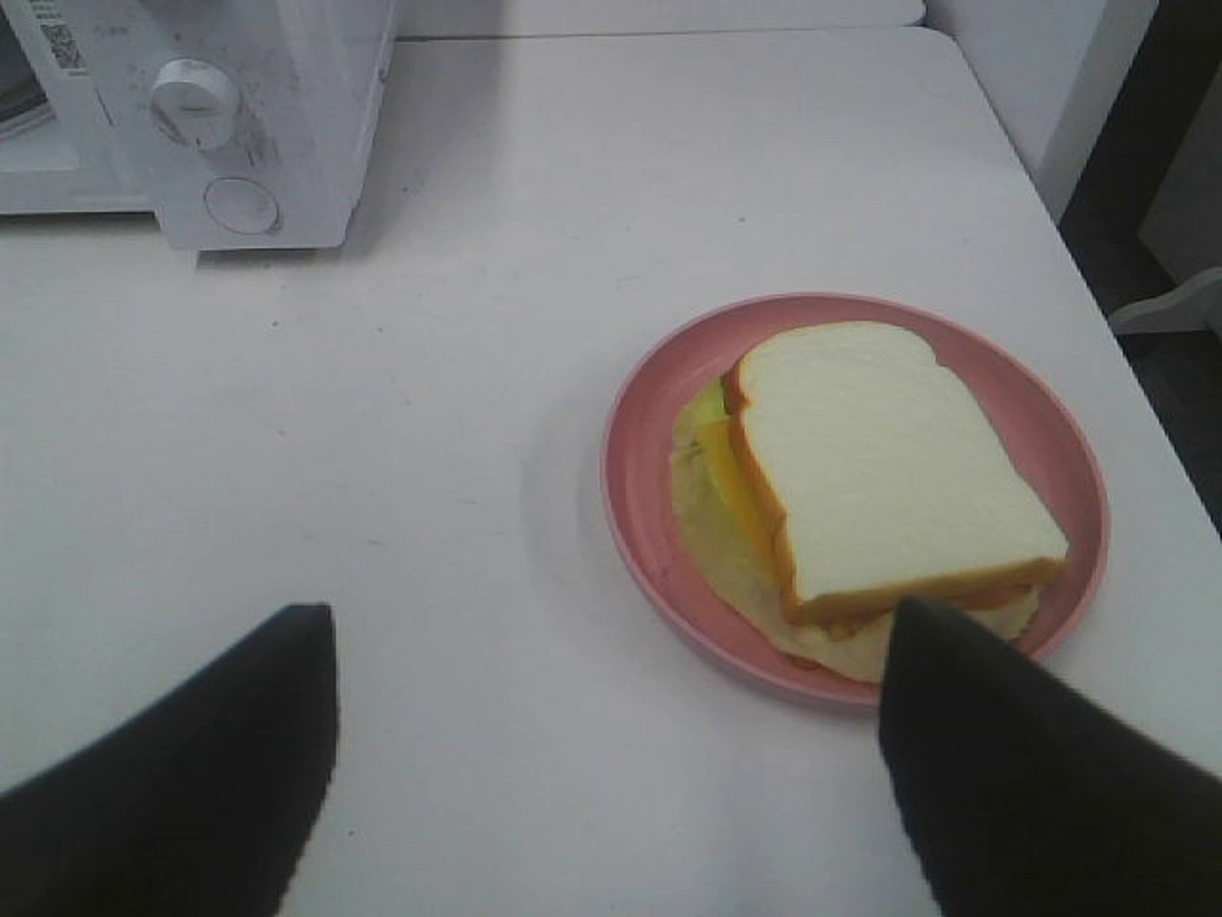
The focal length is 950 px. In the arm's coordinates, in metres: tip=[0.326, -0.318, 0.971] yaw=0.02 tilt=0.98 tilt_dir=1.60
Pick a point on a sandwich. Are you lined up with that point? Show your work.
Sandwich: pixel (879, 461)
Spot straight below the gripper: below the picture
Gap right in the picture ≈ 0.108 m
Gap up in the picture ≈ 0.159 m
Picture right, in the arm's axes = (cos(yaw), sin(yaw)) = (cos(0.02), sin(0.02)) = (1.000, 0.020)
Picture up, in the arm's axes = (-sin(yaw), cos(yaw)) = (-0.020, 1.000)
Move = gap right × picture right + gap up × picture up = 0.108 × (1.000, 0.020) + 0.159 × (-0.020, 1.000) = (0.105, 0.161) m
Goal = tip + move = (0.326, -0.318) + (0.105, 0.161) = (0.431, -0.157) m
Distance to move = √(0.105² + 0.161²) = 0.192 m
Lined up (within 0.02 m)? 0.192 ≥ 0.02, so no
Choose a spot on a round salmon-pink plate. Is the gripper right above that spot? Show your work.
Round salmon-pink plate: pixel (640, 480)
Spot straight below the gripper: below the picture
Gap right in the picture ≈ 0.018 m
Gap up in the picture ≈ 0.176 m
Picture right, in the arm's axes = (cos(yaw), sin(yaw)) = (cos(0.02), sin(0.02)) = (1.000, 0.020)
Picture up, in the arm's axes = (-sin(yaw), cos(yaw)) = (-0.020, 1.000)
Move = gap right × picture right + gap up × picture up = 0.018 × (1.000, 0.020) + 0.176 × (-0.020, 1.000) = (0.014, 0.176) m
Goal = tip + move = (0.326, -0.318) + (0.014, 0.176) = (0.340, -0.142) m
Distance to move = √(0.014² + 0.176²) = 0.177 m
Lined up (within 0.02 m)? 0.177 ≥ 0.02, so no
